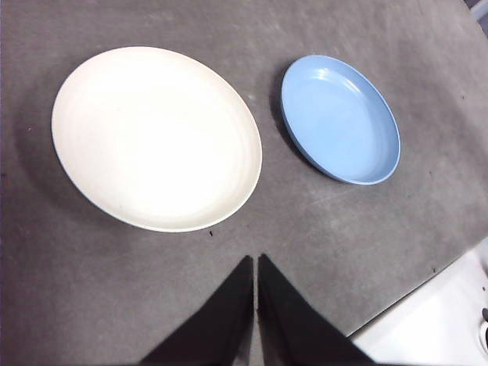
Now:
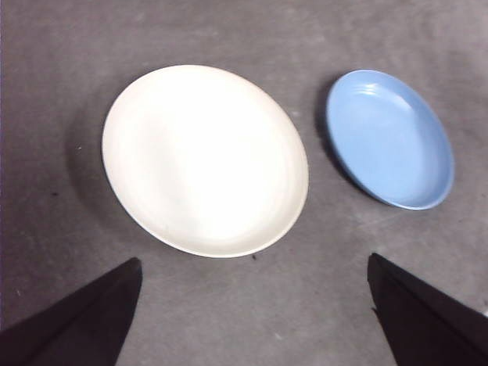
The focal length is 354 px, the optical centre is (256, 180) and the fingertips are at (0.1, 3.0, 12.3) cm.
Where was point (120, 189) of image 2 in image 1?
[72, 169]
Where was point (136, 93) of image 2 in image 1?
[86, 74]
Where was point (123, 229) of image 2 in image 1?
[76, 208]
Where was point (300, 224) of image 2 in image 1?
[256, 201]
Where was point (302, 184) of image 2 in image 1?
[257, 163]
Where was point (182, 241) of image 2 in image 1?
[137, 218]
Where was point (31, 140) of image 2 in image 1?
out of view
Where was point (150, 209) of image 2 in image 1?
[103, 188]
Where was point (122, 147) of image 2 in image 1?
[73, 128]
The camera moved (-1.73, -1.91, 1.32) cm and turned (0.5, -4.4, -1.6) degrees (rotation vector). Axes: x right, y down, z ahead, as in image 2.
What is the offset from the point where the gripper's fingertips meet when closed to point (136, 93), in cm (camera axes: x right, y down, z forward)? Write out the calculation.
Match in image 1: (86, 74)
Lens distortion: small
With the camera's turn undone = (86, 74) rotated by (-0.5, 4.4, 1.6) degrees = (122, 77)
Disparity in y = 77 - 93 = -16 px
Pixels from centre = 77 - 180 = -103 px
Depth = (focal length × move down - pixels from centre × move ahead) / disparity = (354 × (-1.91) - (-103) × 1.32) / (-16) = (-676.14 - (-135.96)) / (-16) = -540.18 / (-16) = 33.8 cm
Right of the camera ≈ -11.3 cm
Down from the camera ≈ -8.3 cm
Offset = (right, down, depth) - fingertips = (-11.3, -8.3, 33.8) - (0.1, 3.0, 12.3) = (-11.4, -11.3, 21.5) cm
Is that point where the fingertips would close? no
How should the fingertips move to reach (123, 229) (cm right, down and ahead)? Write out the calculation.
Match in image 1: (76, 208)
Lens distortion: small
With the camera's turn undone = (76, 208) rotated by (-0.5, 4.4, 1.6) degrees = (108, 206)
Disparity in y = 206 - 229 = -23 px
Pixels from centre = 206 - 180 = 26 px
Depth = (focal length × move down - pixels from centre × move ahead) / disparity = (354 × (-1.91) - 26 × 1.32) / (-23) = (-676.14 - 34.32) / (-23) = -710.46 / (-23) = 30.9 cm
Right of the camera = (x - centre x) × depth / focal length = (123 - 256) × 30.9 / 354 = -11.6 cm
Down from the camera = (y - centre y) × depth / focal length = (229 - 180) × 30.9 / 354 = 4.3 cm
Offset = (right, down, depth) - fingertips = (-11.6, 4.3, 30.9) - (0.1, 3.0, 12.3) = (-11.7, 1.3, 18.6) cm
Is that point where the fingertips would close? no
